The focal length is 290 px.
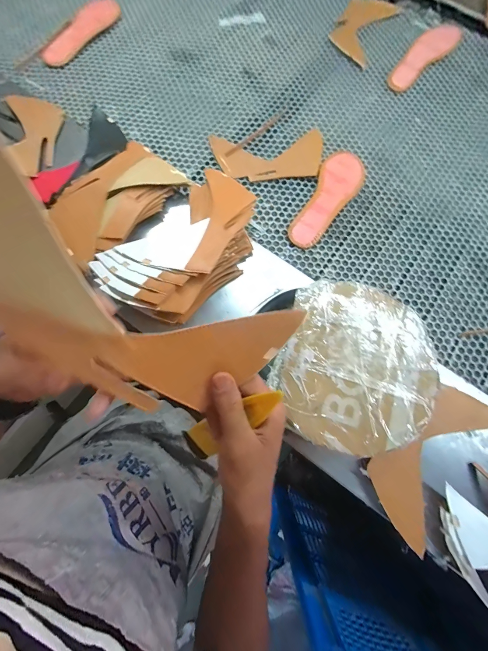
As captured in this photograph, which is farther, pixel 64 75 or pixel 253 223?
pixel 64 75

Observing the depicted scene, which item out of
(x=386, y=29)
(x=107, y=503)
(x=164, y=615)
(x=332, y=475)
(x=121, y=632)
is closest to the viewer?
(x=121, y=632)

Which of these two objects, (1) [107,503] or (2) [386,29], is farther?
(2) [386,29]

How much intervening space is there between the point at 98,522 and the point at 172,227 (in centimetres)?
45.6

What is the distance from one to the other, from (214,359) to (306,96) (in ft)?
2.381

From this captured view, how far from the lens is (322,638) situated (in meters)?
0.419

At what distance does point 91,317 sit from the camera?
0.206 metres

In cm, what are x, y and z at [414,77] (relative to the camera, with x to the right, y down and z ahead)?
(40.1, -58.5, 66.7)

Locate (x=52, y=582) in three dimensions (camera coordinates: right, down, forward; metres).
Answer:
(-0.138, 0.186, 0.211)

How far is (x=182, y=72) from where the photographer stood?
659 millimetres

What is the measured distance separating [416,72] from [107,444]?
102.6 centimetres

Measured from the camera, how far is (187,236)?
21.96 inches

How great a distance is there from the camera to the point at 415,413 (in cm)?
36.6

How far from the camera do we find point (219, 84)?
0.660 m

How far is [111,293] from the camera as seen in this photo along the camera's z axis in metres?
0.429

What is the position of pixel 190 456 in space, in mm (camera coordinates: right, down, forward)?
(-90, 219, 486)

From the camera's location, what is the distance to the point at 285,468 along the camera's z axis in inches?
45.41

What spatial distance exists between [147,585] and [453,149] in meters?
0.902

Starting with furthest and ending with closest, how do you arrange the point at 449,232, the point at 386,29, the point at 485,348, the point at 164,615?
the point at 386,29 > the point at 449,232 > the point at 485,348 > the point at 164,615

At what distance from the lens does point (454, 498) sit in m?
0.393

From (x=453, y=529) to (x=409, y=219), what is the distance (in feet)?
1.690

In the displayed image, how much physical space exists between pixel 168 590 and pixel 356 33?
1119 millimetres

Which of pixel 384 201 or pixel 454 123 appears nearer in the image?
pixel 384 201
